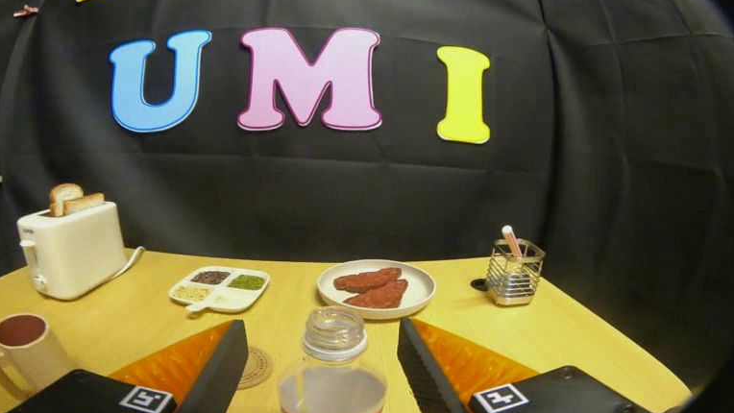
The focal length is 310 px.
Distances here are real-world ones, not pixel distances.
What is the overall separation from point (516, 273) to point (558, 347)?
6.17 inches

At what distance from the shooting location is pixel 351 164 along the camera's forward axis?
0.714 metres

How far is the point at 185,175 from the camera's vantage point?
2.167 ft

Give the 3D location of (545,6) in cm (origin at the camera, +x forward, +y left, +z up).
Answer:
(71.4, -63.6, 75.0)

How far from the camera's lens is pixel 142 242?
670mm

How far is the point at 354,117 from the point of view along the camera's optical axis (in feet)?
2.278

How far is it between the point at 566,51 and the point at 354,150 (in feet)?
2.488

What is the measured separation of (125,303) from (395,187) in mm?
626

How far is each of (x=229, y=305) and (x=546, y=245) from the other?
2.789 ft

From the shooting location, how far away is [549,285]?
19.85 inches

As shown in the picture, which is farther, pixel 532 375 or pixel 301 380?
pixel 301 380

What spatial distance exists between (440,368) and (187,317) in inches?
15.91

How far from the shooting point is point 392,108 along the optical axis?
0.704 metres

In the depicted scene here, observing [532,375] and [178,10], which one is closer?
[532,375]

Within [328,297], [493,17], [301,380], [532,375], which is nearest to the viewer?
[532,375]

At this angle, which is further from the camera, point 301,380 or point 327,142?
point 327,142

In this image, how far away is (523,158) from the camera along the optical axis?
783 millimetres

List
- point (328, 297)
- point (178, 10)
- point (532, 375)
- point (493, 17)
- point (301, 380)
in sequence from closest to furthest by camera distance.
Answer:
point (532, 375), point (301, 380), point (328, 297), point (178, 10), point (493, 17)

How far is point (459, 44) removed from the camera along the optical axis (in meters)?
0.703

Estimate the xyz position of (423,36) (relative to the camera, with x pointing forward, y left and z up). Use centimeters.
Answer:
(68.5, -15.8, 49.3)

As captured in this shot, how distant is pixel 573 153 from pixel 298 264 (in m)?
0.799

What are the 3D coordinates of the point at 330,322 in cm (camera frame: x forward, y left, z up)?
(13.5, 1.6, -6.1)

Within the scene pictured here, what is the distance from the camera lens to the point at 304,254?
738mm
